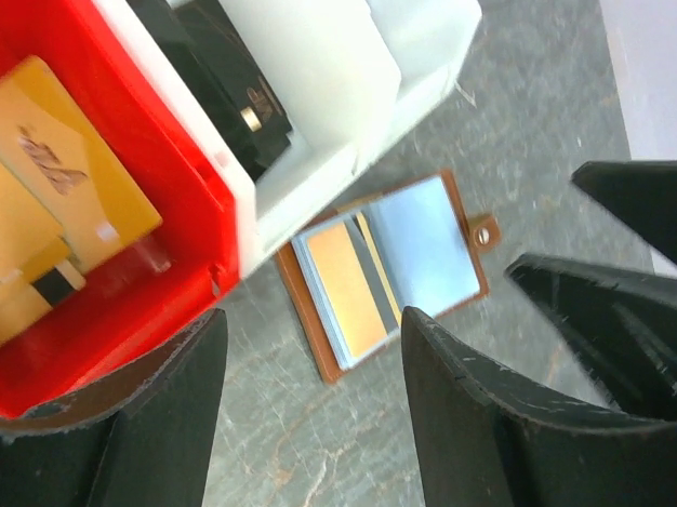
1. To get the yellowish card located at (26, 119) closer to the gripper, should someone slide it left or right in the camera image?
right
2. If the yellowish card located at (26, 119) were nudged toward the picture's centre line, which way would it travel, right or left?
right
